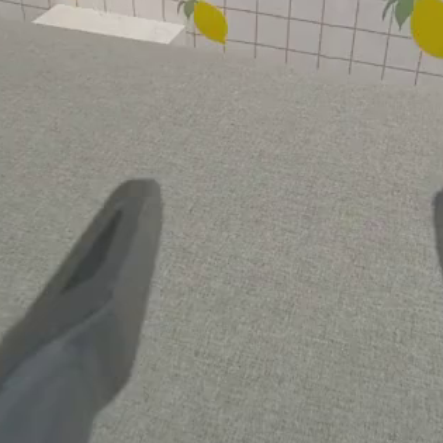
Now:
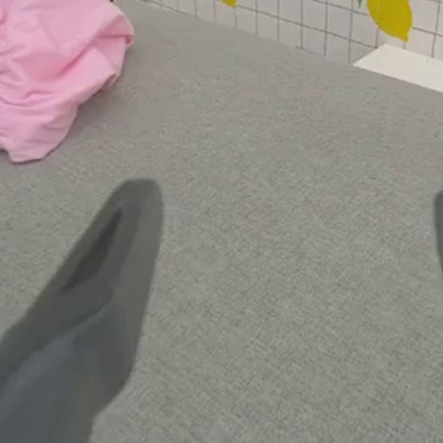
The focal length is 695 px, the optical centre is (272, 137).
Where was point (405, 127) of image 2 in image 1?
[14, 57]
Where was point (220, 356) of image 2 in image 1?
out of view
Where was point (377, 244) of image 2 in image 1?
out of view
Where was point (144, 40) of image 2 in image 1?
out of view
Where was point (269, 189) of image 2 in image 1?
out of view
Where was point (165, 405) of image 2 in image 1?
out of view
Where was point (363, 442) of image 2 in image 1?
out of view
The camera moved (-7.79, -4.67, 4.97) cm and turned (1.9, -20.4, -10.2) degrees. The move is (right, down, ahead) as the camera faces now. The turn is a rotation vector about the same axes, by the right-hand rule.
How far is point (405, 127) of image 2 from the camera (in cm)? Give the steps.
Match in image 1: (14, 57)
Lens distortion: small
Corrected for the turn = (14, 57) rotated by (-1.9, 20.4, 10.2) degrees = (286, 64)
Parallax in x = 286 - 405 = -119 px
Pixels from centre = 286 - 272 = 14 px
Depth = (focal length * move right - pixels from centre * move ahead) / parallax = (695 * (-7.79) - 14 * 4.97) / (-119) = (-5414.05 - 69.58) / (-119) = -5483.63 / (-119) = 46.1 cm
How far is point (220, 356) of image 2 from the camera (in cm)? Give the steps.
Match in image 1: out of view, so can't triangulate
Depth ≈ 29.6 cm
